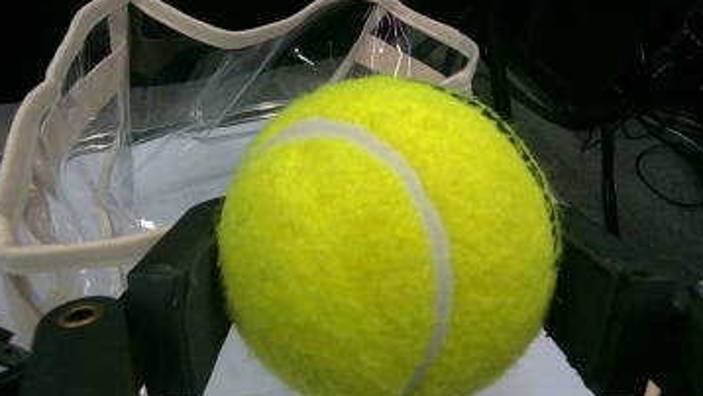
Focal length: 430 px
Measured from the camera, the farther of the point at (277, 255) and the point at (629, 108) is the point at (629, 108).
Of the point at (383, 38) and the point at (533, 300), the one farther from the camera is the point at (383, 38).
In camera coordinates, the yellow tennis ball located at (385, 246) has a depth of 6.3 centimeters.
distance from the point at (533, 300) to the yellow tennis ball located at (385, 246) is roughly 2.8 centimeters
